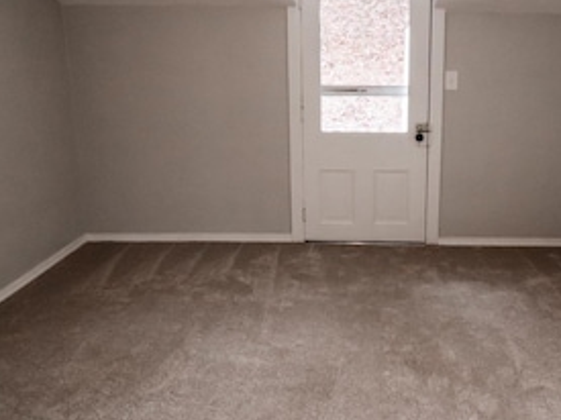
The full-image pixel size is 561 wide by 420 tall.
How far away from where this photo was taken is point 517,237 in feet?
14.2

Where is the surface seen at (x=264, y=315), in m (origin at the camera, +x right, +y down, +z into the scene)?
(-0.07, 0.55, 3.35)

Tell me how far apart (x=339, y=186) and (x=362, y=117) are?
20.6 inches

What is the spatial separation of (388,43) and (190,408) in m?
2.66

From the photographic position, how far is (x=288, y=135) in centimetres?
434

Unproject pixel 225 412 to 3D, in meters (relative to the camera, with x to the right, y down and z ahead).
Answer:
(-0.20, 0.78, 2.47)

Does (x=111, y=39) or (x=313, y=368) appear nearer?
(x=313, y=368)

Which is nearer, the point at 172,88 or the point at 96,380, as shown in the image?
the point at 96,380

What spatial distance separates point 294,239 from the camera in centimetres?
454

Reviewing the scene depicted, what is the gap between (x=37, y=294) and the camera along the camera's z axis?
376 cm

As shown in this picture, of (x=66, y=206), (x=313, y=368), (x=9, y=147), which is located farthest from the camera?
(x=66, y=206)

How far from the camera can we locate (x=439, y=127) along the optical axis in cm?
418

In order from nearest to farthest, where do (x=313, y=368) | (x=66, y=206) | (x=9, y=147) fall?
(x=313, y=368)
(x=9, y=147)
(x=66, y=206)

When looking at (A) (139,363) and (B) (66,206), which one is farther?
(B) (66,206)

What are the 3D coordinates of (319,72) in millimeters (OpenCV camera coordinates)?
(278, -938, 4196)

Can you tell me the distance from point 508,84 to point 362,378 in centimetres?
243

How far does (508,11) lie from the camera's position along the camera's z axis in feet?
12.9

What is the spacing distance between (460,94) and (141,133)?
7.27 ft

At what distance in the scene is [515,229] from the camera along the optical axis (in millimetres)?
4317

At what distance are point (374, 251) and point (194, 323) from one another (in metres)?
1.50

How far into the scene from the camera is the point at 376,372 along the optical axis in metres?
2.69

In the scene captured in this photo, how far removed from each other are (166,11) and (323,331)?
2.44m

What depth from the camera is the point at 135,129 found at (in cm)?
446
